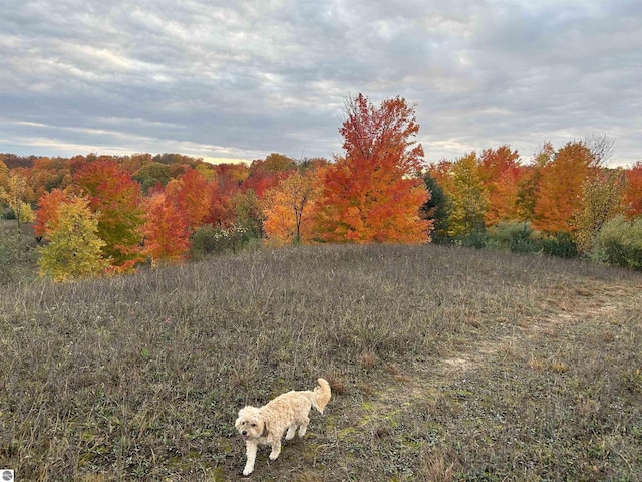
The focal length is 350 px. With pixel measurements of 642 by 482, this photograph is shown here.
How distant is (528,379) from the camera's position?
511 centimetres

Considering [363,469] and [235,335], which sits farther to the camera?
[235,335]

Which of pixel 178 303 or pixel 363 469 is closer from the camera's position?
pixel 363 469

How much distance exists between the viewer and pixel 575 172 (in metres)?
23.6

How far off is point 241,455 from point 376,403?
1.86 meters

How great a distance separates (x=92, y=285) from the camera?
27.2 feet

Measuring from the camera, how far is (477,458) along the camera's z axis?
3.37 metres

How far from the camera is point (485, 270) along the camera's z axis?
1239cm

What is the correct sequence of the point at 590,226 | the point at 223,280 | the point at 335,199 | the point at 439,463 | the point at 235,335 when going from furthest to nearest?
the point at 590,226 → the point at 335,199 → the point at 223,280 → the point at 235,335 → the point at 439,463

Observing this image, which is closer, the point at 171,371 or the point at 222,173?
the point at 171,371

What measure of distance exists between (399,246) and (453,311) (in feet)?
24.3

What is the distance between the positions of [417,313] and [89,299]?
672cm

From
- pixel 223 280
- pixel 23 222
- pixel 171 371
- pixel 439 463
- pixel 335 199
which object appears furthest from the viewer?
pixel 23 222

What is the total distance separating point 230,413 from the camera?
3934 mm

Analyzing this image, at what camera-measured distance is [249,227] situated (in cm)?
3609

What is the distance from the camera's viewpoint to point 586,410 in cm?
409

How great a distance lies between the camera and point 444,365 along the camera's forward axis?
5.65m

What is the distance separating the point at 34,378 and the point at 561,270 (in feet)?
51.4

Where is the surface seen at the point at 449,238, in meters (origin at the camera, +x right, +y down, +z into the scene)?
(12.17, -0.24, 32.78)

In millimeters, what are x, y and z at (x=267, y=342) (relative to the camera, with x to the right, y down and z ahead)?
(-853, 1619, 5523)

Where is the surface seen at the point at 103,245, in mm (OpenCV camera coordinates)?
(-12838, 267, 20531)

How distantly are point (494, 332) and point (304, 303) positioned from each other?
3944 millimetres

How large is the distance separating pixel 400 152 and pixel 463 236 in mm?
13933
